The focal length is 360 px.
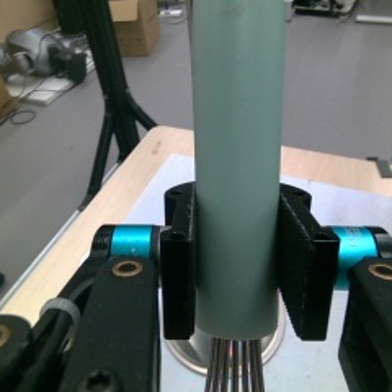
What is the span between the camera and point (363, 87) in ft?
6.399

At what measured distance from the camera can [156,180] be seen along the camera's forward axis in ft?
2.007

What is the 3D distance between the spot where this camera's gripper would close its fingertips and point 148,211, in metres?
0.456

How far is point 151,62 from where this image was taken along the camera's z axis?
2.421 m

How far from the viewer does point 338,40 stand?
2.405 metres

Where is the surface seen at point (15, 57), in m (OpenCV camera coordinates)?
(-1.076, -0.823, 2.110)

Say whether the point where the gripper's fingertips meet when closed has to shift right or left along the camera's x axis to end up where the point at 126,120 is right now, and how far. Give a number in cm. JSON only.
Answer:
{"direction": "left", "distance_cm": 29.6}

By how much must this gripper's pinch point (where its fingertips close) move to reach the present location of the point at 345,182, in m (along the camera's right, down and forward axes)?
(0.240, -0.031, 0.477)

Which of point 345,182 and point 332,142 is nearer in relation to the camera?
point 345,182

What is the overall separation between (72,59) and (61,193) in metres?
0.979

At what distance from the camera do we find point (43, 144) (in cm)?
181.6

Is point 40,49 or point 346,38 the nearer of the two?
point 40,49

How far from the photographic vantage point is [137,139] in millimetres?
1559

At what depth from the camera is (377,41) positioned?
2350mm

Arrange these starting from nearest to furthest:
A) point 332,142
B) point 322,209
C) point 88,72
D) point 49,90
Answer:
point 322,209 < point 332,142 < point 49,90 < point 88,72

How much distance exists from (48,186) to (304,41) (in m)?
1.924

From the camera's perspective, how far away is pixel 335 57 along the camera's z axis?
2218mm

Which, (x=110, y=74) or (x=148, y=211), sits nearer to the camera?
(x=148, y=211)

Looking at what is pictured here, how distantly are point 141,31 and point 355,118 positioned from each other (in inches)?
56.64

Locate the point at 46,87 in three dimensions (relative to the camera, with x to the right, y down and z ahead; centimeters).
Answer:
(-90.9, -66.1, 215.7)

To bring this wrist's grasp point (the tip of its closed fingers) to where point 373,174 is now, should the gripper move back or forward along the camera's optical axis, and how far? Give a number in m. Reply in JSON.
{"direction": "forward", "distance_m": 0.486}

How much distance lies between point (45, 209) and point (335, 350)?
53.07 inches

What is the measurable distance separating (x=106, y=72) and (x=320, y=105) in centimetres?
113.1

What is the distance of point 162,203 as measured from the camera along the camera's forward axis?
0.572m

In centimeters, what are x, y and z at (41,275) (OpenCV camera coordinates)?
(-22.1, 11.4, 50.8)

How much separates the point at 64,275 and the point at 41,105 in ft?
6.146

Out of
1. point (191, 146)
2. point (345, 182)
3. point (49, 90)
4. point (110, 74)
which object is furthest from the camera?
point (49, 90)
